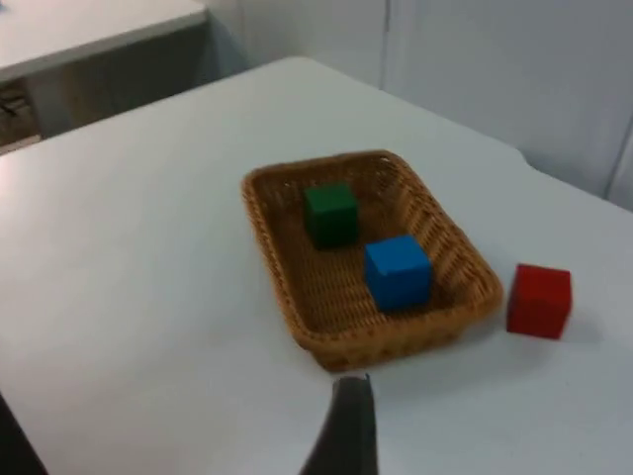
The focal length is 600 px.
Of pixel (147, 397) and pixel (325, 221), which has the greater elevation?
Pixel (325, 221).

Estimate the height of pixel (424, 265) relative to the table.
Approx. 6.3 cm.

